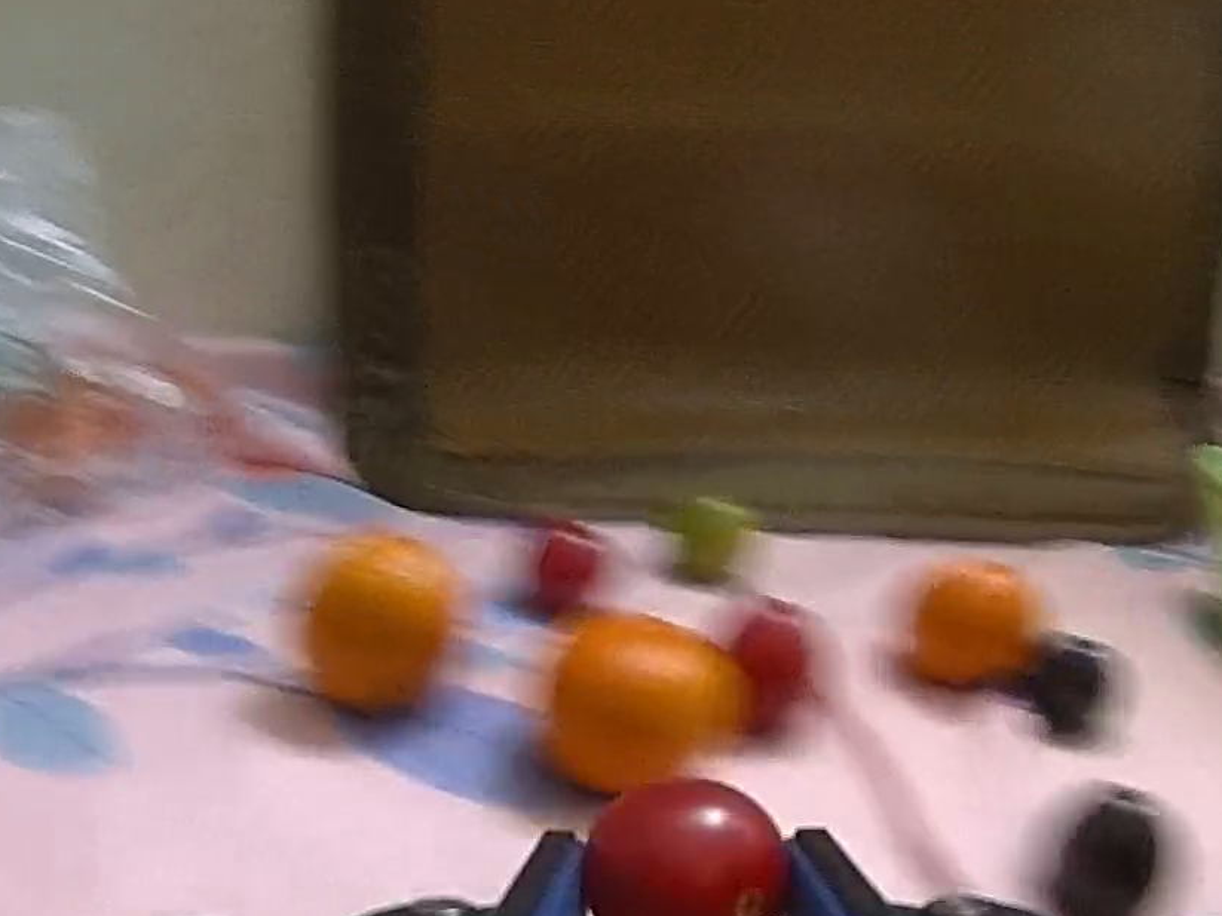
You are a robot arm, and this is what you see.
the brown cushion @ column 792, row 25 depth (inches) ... 14.3
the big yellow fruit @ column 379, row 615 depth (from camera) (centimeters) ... 22.3
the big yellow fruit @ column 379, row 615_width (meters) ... 0.031
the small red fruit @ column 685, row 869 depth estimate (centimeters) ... 13.2
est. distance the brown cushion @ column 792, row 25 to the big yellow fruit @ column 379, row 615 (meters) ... 0.274
